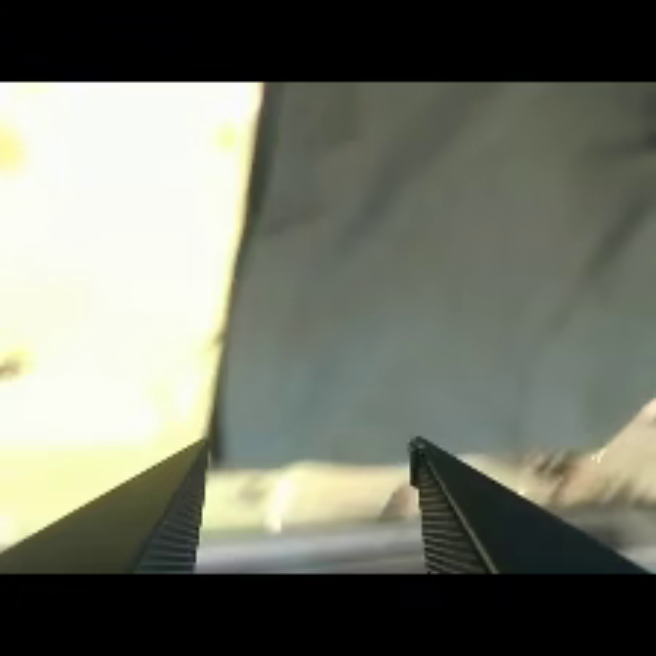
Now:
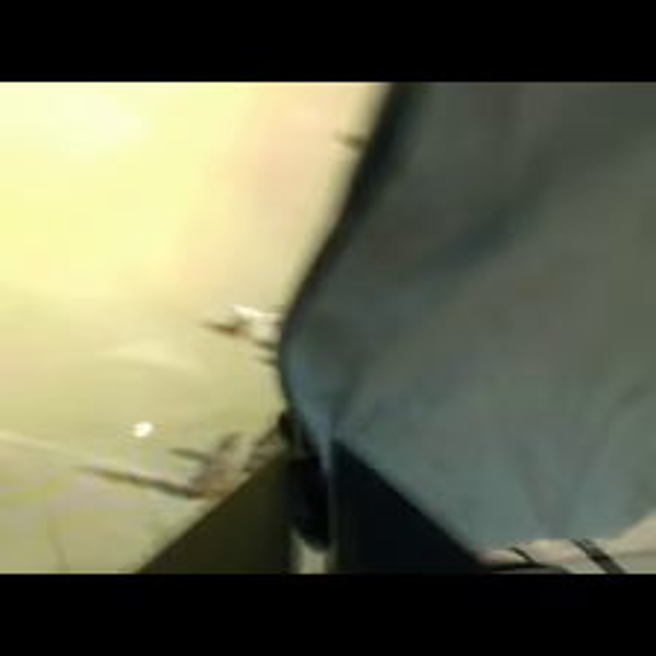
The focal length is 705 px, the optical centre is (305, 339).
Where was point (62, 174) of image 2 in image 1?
[46, 218]
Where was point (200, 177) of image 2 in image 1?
[130, 207]
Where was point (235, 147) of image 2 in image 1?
[147, 185]
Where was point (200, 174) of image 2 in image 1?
[129, 205]
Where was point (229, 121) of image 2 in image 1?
[139, 170]
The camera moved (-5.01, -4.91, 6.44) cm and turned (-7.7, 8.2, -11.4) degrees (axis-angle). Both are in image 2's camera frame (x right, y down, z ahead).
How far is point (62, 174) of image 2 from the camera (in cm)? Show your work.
Same point in image 1: (46, 218)
Lens distortion: small
Corrected for the turn = (46, 218) rotated by (7.7, -8.2, 11.4) degrees = (-45, 41)
Parallax in y = 41 − 174 = -133 px
Pixels from centre = 41 − 339 = -298 px
Depth = (focal length × move down − pixels from centre × move ahead) / parallax = (705 × (-4.91) − (-298) × 6.44) / (-133) = (-3461.55 − (-1919.12)) / (-133) = -1542.43 / (-133) = 11.6 cm
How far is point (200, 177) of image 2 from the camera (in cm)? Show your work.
Same point in image 1: (130, 207)
Lens distortion: small
Corrected for the turn = (130, 207) rotated by (7.7, -8.2, 11.4) degrees = (52, 52)
Parallax in x = 52 − 200 = -148 px
Pixels from centre = 52 − 305 = -253 px
Depth = (focal length × move right − pixels from centre × move ahead) / parallax = (705 × (-5.01) − (-253) × 6.44) / (-148) = (-3532.05 − (-1629.32)) / (-148) = -1902.73 / (-148) = 12.9 cm
